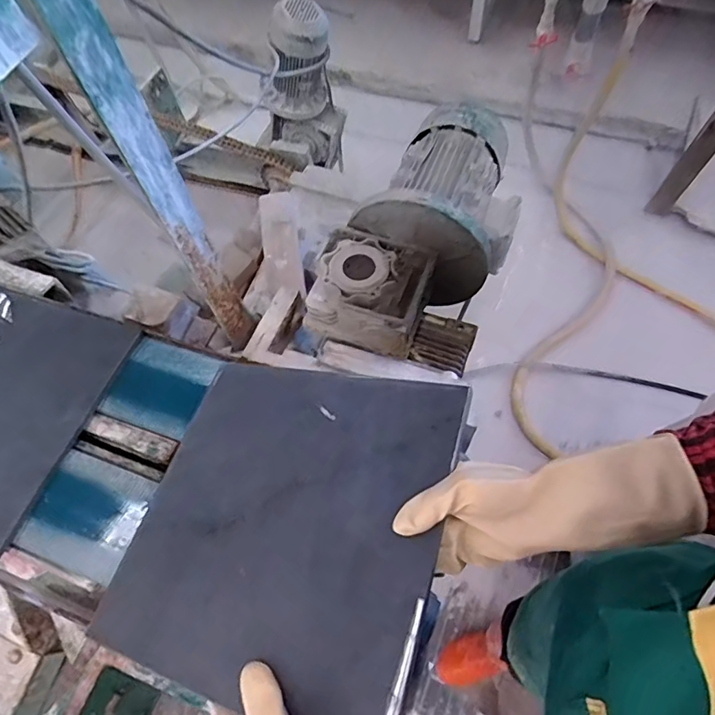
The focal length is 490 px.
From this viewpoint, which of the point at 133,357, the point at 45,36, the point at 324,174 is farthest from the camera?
the point at 324,174

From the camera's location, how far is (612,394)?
1.462m

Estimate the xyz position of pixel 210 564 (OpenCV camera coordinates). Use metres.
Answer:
(-0.136, 0.191, 0.450)

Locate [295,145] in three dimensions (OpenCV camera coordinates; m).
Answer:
(-0.175, -0.603, 1.386)

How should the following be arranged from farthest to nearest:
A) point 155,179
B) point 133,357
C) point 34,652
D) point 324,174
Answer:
point 324,174 → point 34,652 → point 133,357 → point 155,179

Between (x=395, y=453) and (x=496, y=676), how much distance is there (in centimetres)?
88.5

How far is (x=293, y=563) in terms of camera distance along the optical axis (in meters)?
0.425

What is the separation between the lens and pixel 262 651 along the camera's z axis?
394 millimetres

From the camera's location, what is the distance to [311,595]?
0.405 m

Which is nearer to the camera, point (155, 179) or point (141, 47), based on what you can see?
point (155, 179)

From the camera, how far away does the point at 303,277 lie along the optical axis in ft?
2.898

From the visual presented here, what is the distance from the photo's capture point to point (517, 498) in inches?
15.08

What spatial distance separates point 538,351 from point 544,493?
1.467m

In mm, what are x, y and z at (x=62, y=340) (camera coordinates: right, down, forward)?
(-391, -22, 647)

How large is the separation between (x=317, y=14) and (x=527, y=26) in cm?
80.9

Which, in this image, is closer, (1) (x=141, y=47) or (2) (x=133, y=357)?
(2) (x=133, y=357)

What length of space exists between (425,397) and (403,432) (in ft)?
0.129

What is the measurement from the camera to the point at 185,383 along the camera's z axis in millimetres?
623

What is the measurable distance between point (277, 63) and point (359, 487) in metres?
1.117

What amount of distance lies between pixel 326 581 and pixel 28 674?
0.737 meters

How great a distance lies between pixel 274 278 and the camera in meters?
0.870

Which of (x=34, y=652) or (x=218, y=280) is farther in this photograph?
(x=34, y=652)

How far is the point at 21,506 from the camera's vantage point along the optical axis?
0.556 meters
